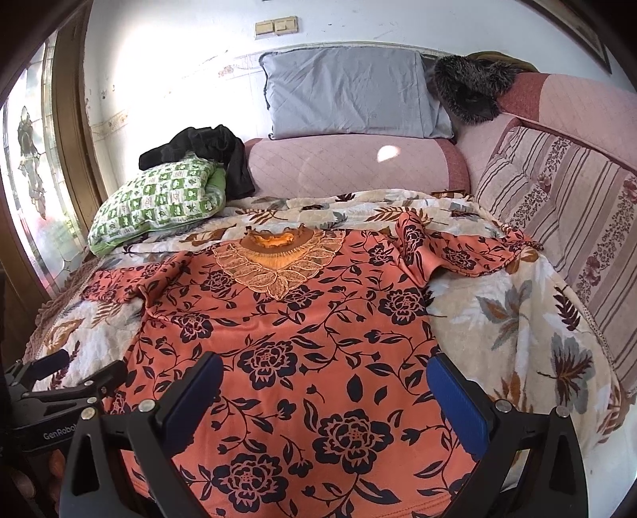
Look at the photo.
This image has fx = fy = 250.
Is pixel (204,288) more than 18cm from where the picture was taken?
Yes
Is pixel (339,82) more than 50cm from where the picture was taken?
Yes
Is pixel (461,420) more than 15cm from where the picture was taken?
No
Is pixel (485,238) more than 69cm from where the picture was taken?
No
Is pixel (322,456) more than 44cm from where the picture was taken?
No
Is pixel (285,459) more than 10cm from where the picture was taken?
Yes
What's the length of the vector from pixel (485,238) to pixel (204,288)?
Approx. 60.8cm
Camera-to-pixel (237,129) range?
Approx. 81.2cm
